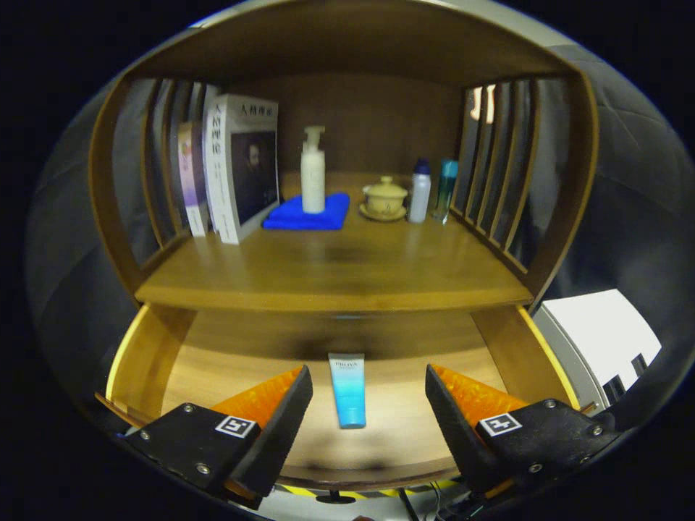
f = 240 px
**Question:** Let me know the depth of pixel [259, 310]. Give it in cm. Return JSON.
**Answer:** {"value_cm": 22.6}

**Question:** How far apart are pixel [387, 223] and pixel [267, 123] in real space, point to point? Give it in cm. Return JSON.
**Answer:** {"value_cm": 30.7}

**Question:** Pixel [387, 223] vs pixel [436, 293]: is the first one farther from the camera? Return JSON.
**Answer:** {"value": true}

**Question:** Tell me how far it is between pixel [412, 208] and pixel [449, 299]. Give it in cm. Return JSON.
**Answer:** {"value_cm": 23.2}

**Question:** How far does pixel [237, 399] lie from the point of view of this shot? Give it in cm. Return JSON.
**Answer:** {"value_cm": 9.2}

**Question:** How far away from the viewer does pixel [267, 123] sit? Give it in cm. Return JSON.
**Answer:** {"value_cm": 33.0}

